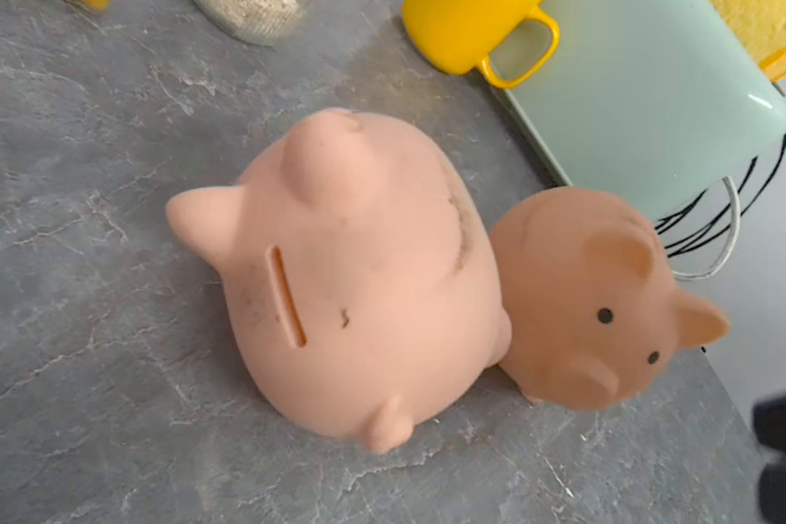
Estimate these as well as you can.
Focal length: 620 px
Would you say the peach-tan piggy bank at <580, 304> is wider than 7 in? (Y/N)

N

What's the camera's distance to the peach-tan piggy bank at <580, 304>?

Approximately 29.5 cm

